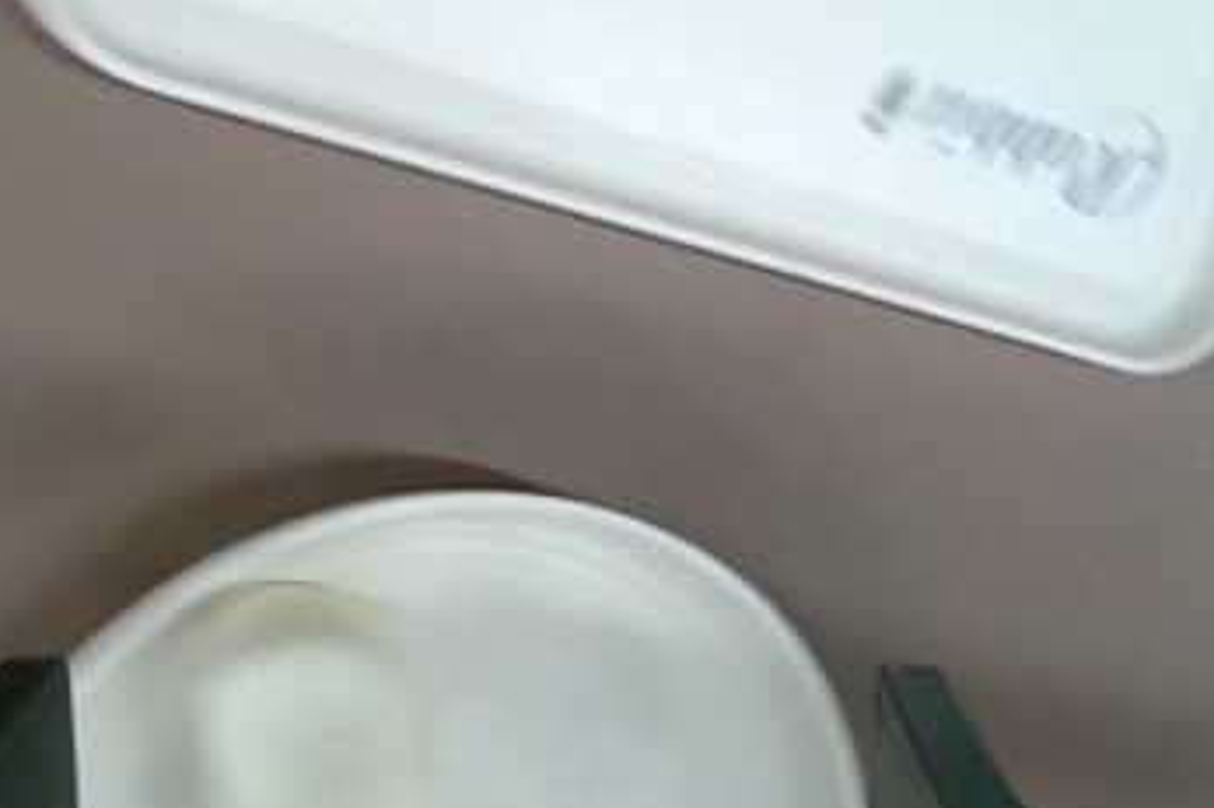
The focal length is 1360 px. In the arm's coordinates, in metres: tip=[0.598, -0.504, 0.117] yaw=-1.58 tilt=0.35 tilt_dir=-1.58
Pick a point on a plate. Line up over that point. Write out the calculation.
Plate: pixel (634, 778)
Spot straight below the gripper: (322, 515)
Offset right in the picture: about 0.070 m
Offset up in the picture: about -0.071 m
Picture right, in the arm's axes = (cos(yaw), sin(yaw)) = (cos(-1.58), sin(-1.58)) = (-0.009, -1.000)
Picture up, in the arm's axes = (-sin(yaw), cos(yaw)) = (1.000, -0.009)
Move = offset right * picture right + offset up * picture up = 0.070 * (-0.009, -1.000) + (-0.071) * (1.000, -0.009) = (-0.072, -0.069) m
Goal = tip + move = (0.598, -0.504) + (-0.072, -0.069) = (0.526, -0.573) m
Length of the move = sqrt((-0.072)^2 + (-0.069)^2) = 0.100 m
Already lined up (within 0.02 m)? 0.100 >= 0.02, so no
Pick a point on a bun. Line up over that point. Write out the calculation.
Bun: pixel (302, 764)
Spot straight below the gripper: (322, 515)
Offset right in the picture: about -0.005 m
Offset up in the picture: about -0.052 m
Picture right, in the arm's axes = (cos(yaw), sin(yaw)) = (cos(-1.58), sin(-1.58)) = (-0.009, -1.000)
Picture up, in the arm's axes = (-sin(yaw), cos(yaw)) = (1.000, -0.009)
Move = offset right * picture right + offset up * picture up = -0.005 * (-0.009, -1.000) + (-0.052) * (1.000, -0.009) = (-0.052, 0.005) m
Goal = tip + move = (0.598, -0.504) + (-0.052, 0.005) = (0.546, -0.499) m
Length of the move = sqrt((-0.052)^2 + 0.005^2) = 0.052 m
Already lined up (within 0.02 m)? 0.052 >= 0.02, so no
